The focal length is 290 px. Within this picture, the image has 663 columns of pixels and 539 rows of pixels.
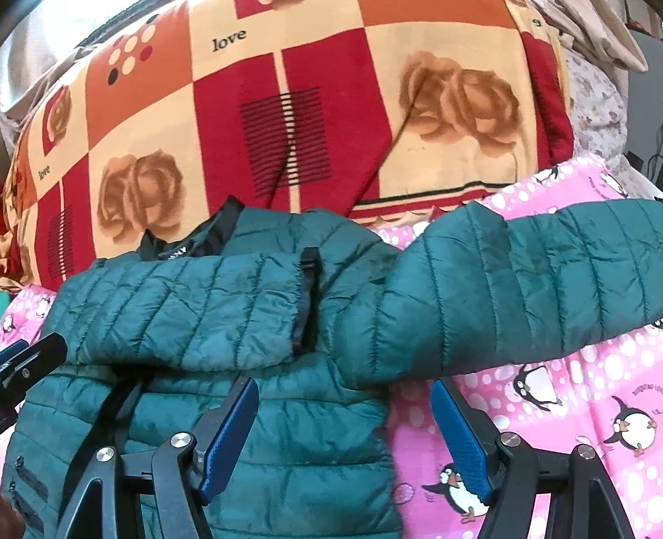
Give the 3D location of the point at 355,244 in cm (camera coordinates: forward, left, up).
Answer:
(29.3, -2.4, 2.5)

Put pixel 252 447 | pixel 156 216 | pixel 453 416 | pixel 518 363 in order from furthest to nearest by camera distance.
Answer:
1. pixel 156 216
2. pixel 518 363
3. pixel 252 447
4. pixel 453 416

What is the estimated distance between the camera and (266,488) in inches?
5.01

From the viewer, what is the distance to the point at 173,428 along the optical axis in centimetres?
16.1

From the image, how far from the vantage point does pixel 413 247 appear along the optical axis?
23.6 cm

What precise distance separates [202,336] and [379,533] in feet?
0.65

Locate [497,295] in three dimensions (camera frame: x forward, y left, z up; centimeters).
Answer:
(18.8, -12.4, -1.7)

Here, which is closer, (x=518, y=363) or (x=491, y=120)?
(x=518, y=363)

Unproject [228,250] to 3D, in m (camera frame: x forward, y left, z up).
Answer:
(0.325, 0.122, 0.025)

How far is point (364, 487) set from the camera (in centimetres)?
12.4

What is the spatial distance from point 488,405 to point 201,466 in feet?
0.70

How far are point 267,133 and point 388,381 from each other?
32.9 cm

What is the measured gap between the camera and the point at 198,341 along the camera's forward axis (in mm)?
215

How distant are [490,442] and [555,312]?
194 millimetres

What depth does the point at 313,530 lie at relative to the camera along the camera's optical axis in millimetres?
105

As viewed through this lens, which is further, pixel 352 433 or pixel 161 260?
pixel 161 260

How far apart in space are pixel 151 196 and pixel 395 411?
0.43 metres

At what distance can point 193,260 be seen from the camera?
11.72 inches

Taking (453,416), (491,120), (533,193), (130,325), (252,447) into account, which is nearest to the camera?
(453,416)

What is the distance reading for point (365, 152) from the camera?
342mm

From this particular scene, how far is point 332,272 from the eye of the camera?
0.894ft

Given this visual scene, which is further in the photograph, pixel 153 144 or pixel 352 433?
pixel 153 144

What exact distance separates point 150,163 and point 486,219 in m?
0.45
